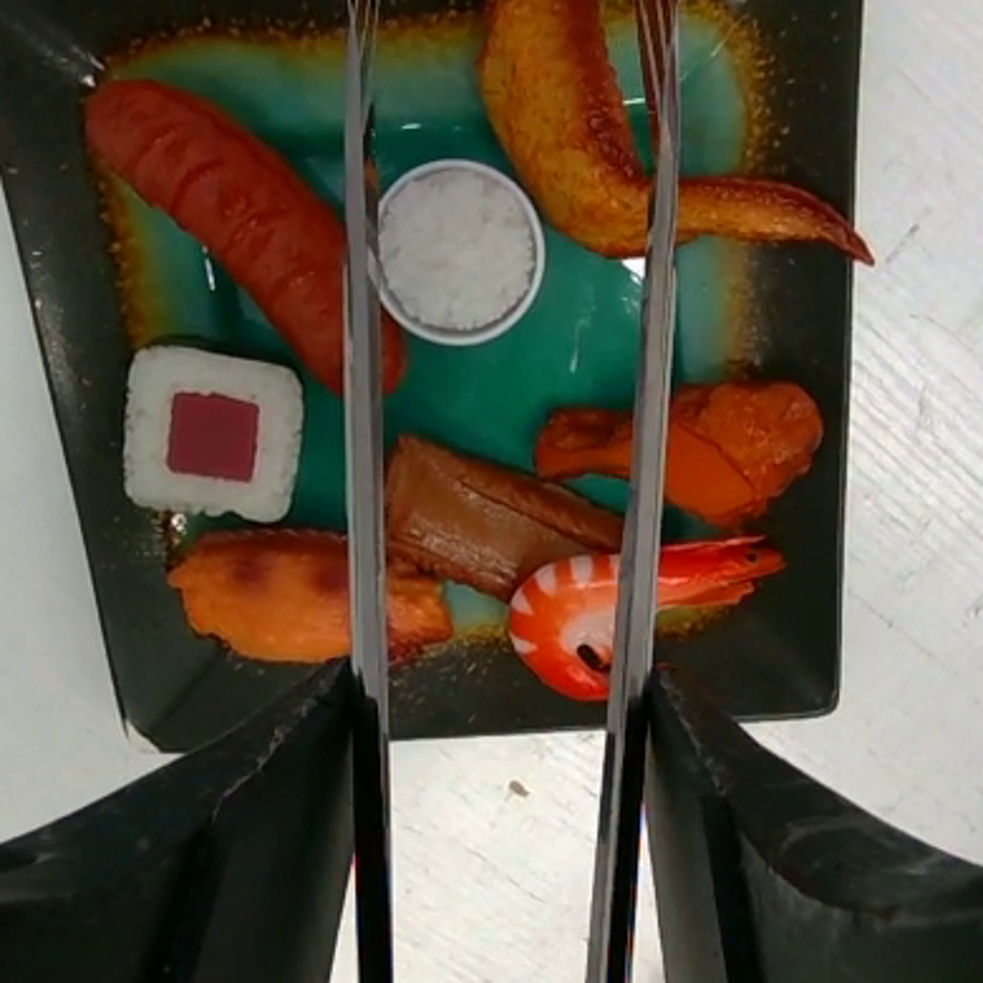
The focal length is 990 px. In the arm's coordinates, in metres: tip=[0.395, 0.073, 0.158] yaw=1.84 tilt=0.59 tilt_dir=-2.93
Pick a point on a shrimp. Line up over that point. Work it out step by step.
Shrimp: at (560, 616)
Spot straight below the gripper: (504, 504)
Gap right in the picture ≈ 0.015 m
Gap up in the picture ≈ -0.029 m
Picture right, in the arm's axes = (cos(yaw), sin(yaw)) = (cos(1.84), sin(1.84)) = (-0.266, 0.964)
Picture up, in the arm's axes = (-sin(yaw), cos(yaw)) = (-0.964, -0.266)
Move = gap right × picture right + gap up × picture up = 0.015 × (-0.266, 0.964) + (-0.029) × (-0.964, -0.266) = (0.024, 0.022) m
Goal = tip + move = (0.395, 0.073) + (0.024, 0.022) = (0.419, 0.095) m
Distance to move = √(0.024² + 0.022²) = 0.033 m
Lined up before moving (within 0.02 m)? 0.033 ≥ 0.02, so no
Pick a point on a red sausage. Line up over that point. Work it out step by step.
Red sausage: at (157, 134)
Spot straight below the gripper: (504, 504)
Gap right in the picture ≈ -0.078 m
Gap up in the picture ≈ 0.090 m
Picture right, in the arm's axes = (cos(yaw), sin(yaw)) = (cos(1.84), sin(1.84)) = (-0.266, 0.964)
Picture up, in the arm's axes = (-sin(yaw), cos(yaw)) = (-0.964, -0.266)
Move = gap right × picture right + gap up × picture up = -0.078 × (-0.266, 0.964) + 0.090 × (-0.964, -0.266) = (-0.066, -0.099) m
Goal = tip + move = (0.395, 0.073) + (-0.066, -0.099) = (0.329, -0.026) m
Distance to move = √((-0.066)² + (-0.099)²) = 0.119 m
Lined up before moving (within 0.02 m)? 0.119 ≥ 0.02, so no
